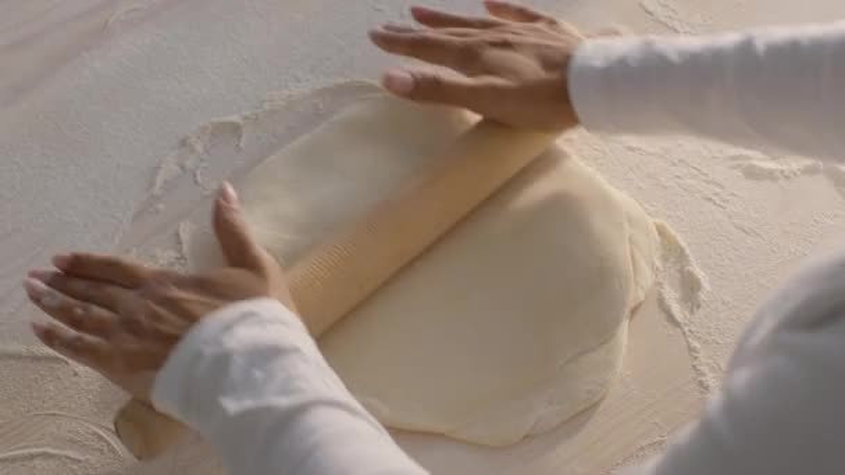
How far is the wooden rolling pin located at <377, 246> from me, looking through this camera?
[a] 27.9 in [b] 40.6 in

b

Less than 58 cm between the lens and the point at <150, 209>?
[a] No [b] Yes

a

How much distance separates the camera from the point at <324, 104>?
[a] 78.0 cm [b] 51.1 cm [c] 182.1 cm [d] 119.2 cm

d

